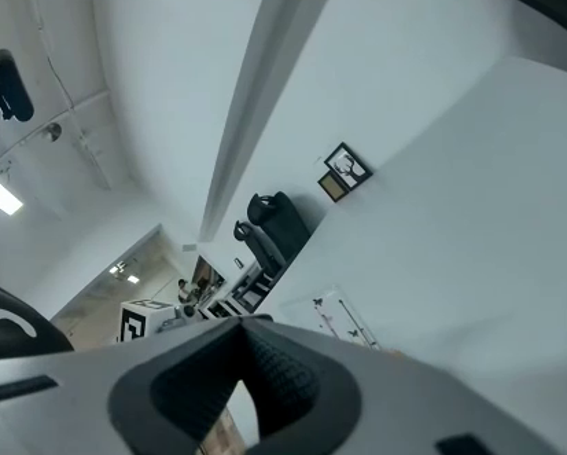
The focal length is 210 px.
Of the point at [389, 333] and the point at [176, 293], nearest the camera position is the point at [389, 333].
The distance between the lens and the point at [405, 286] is 277 millimetres.
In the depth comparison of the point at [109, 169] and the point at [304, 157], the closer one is the point at [304, 157].
